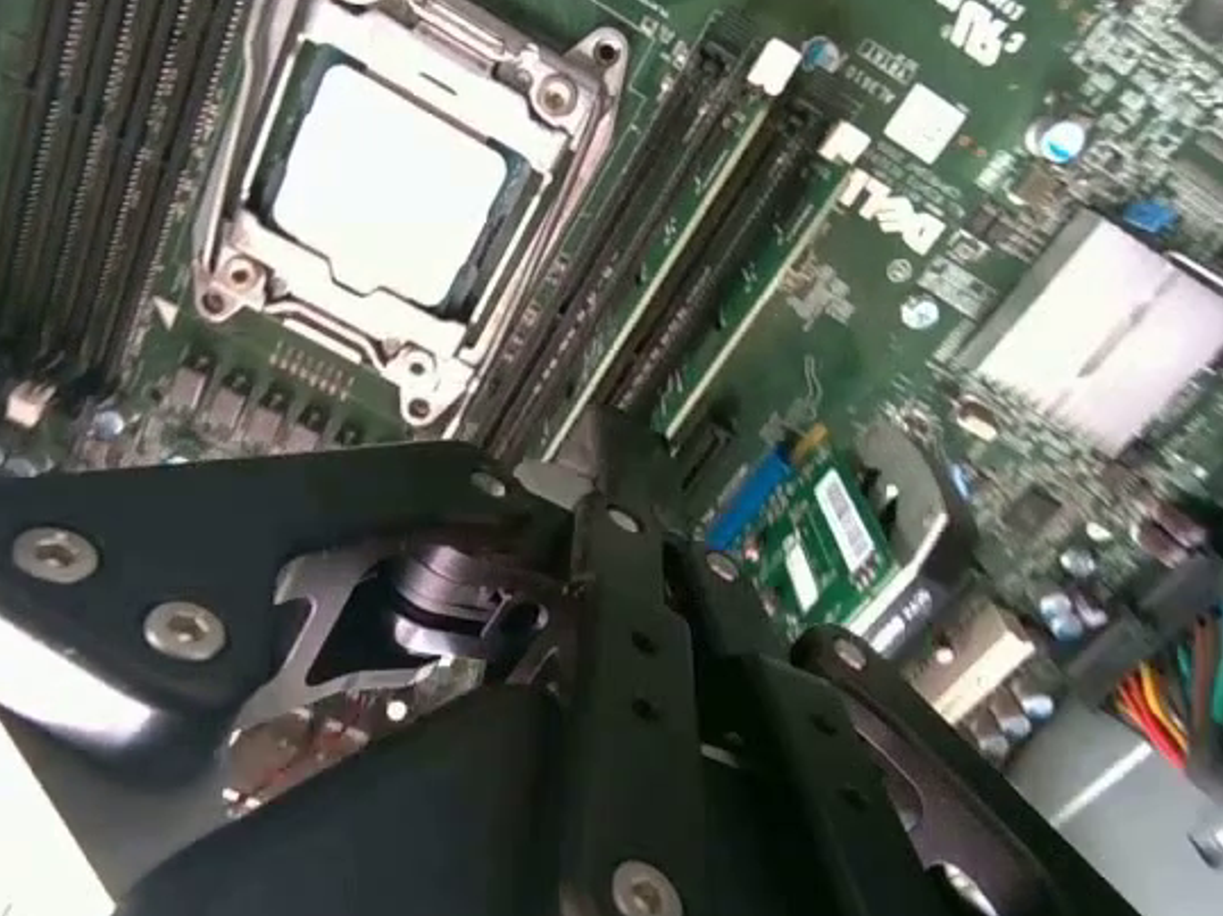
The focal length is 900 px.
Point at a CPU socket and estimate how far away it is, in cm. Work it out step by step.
Location: (410, 155)
Opposite edges: (221, 144), (558, 240)
Span in pixels = sqrt((558 - 221)^2 + (240 - 144)^2) = 350 px
Actual span: about 7.8 cm
Distance from the camera = focal length * actual span / span in pixels = 900 * 7.8 / 350 = 20.1 cm
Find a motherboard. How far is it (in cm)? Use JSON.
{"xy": [914, 242], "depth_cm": 20.5}
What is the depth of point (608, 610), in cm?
9.9
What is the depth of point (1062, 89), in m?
0.19
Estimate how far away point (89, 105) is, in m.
0.20
